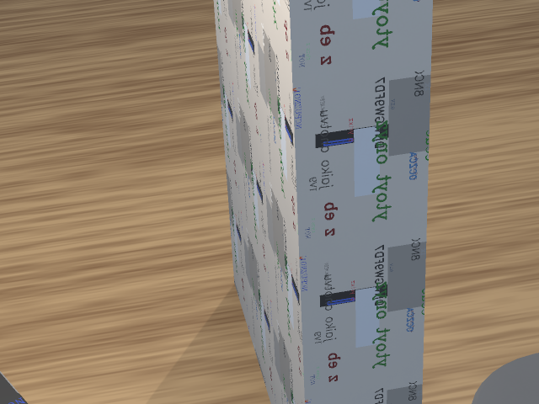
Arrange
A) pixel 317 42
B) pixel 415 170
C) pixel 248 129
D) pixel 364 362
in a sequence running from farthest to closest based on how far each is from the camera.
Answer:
1. pixel 248 129
2. pixel 364 362
3. pixel 415 170
4. pixel 317 42

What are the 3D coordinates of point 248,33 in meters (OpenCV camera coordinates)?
(-0.009, -0.074, 0.591)

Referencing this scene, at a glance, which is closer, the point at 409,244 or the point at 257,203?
the point at 409,244

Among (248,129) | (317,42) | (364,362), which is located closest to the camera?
(317,42)

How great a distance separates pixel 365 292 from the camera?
1.840ft

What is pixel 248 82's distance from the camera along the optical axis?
2.015ft

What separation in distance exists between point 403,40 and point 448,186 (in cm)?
38.5

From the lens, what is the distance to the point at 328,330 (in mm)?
568

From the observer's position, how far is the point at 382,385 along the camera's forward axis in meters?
0.59

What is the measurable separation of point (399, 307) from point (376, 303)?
0.01m

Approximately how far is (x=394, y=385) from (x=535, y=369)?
8.5cm

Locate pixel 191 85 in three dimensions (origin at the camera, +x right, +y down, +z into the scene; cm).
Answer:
(-5.8, -8.7, 100.1)

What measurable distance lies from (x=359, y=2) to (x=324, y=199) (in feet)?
0.28

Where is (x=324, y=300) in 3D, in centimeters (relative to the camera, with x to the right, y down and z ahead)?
(2.3, 4.1, 55.9)

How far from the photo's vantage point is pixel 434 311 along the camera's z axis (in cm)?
76.8

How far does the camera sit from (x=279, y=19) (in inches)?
19.95

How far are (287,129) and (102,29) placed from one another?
588 mm

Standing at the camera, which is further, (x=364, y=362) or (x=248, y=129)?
(x=248, y=129)

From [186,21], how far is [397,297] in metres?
0.57

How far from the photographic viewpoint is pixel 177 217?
858mm

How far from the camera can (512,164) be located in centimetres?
89.2

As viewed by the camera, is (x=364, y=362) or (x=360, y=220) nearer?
(x=360, y=220)

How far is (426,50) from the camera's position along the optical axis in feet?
1.65
